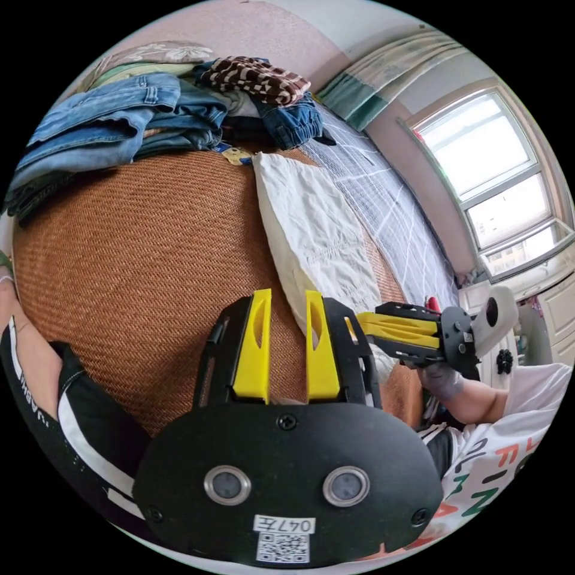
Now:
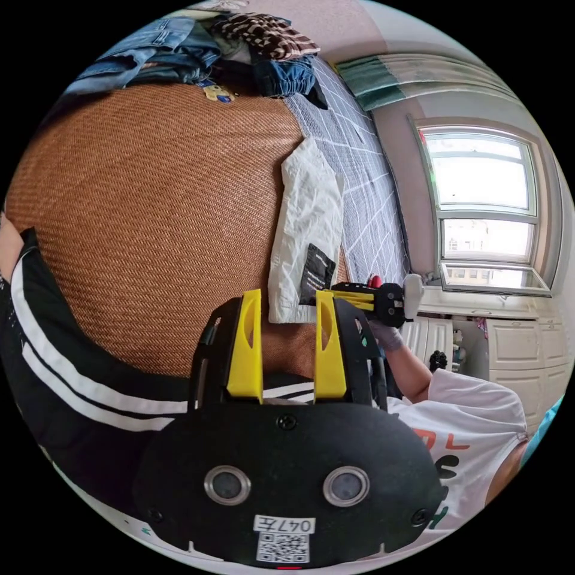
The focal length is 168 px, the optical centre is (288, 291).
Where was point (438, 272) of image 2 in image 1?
[481, 266]
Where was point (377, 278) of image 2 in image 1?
[433, 300]
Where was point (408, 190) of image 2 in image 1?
[426, 194]
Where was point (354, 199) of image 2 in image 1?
[391, 227]
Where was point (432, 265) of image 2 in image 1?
[473, 261]
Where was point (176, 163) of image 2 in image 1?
[228, 250]
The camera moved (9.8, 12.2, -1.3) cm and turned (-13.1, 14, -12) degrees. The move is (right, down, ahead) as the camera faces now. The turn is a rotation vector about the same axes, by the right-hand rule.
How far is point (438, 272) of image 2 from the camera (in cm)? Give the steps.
Match in image 1: (481, 266)
Lens distortion: too large to triangulate
Depth by eye ≈ 304.4 cm
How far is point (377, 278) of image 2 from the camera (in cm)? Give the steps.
Match in image 1: (433, 300)
Lens distortion: too large to triangulate
Depth by eye ≈ 138.3 cm
